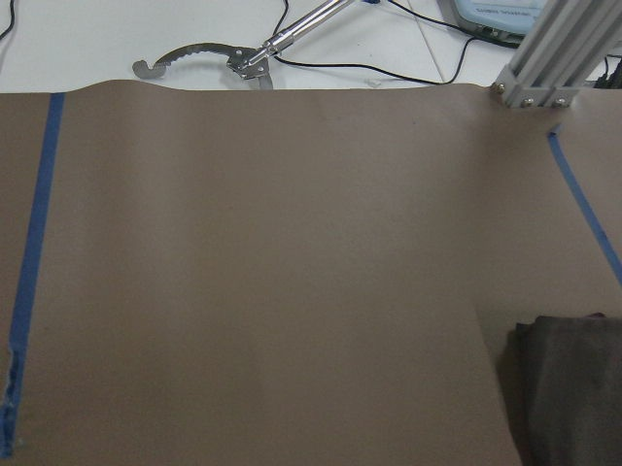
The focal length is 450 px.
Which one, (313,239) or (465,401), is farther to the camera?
(313,239)

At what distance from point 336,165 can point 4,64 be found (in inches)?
15.86

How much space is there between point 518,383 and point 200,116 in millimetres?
291

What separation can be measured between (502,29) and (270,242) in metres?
0.516

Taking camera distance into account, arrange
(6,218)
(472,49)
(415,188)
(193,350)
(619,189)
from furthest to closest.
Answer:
(472,49) > (619,189) > (415,188) > (6,218) > (193,350)

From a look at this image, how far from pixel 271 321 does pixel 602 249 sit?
0.258m

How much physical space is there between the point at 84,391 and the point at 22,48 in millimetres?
444

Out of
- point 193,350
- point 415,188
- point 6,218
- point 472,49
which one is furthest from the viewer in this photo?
point 472,49

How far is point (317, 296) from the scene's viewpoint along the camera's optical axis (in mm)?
288

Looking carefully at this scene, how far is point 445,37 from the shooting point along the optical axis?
0.627m

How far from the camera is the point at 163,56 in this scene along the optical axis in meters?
0.507

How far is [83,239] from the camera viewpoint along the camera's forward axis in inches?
11.20

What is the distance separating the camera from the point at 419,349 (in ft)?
0.921

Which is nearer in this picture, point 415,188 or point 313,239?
point 313,239

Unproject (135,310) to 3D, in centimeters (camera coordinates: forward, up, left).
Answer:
(26.7, -4.5, 10.4)

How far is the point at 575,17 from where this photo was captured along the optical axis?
1.094 ft

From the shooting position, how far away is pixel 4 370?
240 mm

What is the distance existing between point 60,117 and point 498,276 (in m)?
0.335

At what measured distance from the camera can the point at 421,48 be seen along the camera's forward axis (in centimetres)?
60.8

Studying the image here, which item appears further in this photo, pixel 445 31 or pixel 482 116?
pixel 445 31

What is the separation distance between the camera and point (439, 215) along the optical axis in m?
0.336

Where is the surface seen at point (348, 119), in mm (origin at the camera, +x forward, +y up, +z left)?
(371, 95, -31)

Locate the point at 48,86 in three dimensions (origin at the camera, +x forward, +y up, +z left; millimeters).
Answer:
(480, 158, 281)
